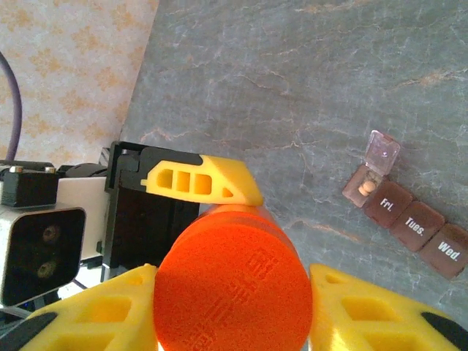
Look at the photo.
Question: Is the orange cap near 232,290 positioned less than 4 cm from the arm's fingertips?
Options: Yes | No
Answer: Yes

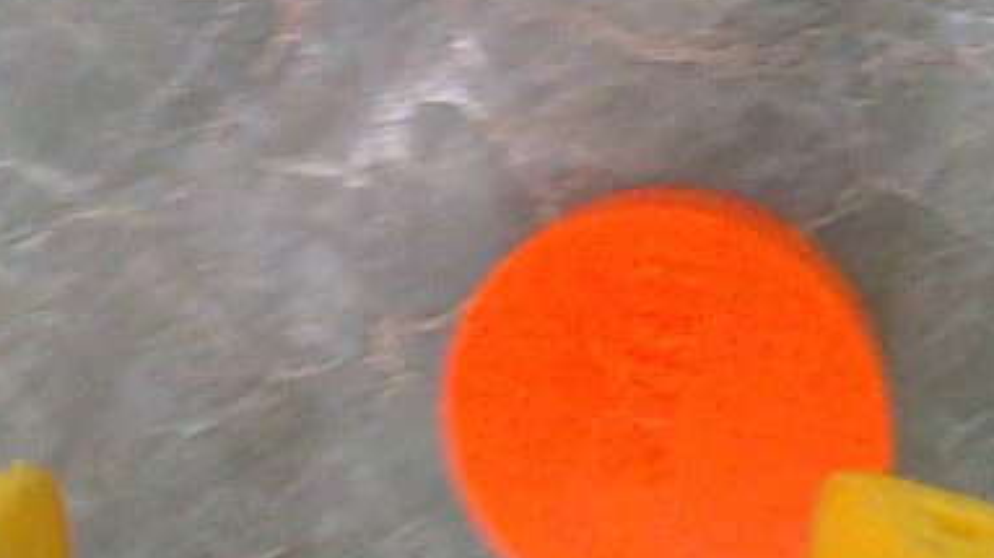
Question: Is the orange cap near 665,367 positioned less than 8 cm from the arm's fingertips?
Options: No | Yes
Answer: Yes

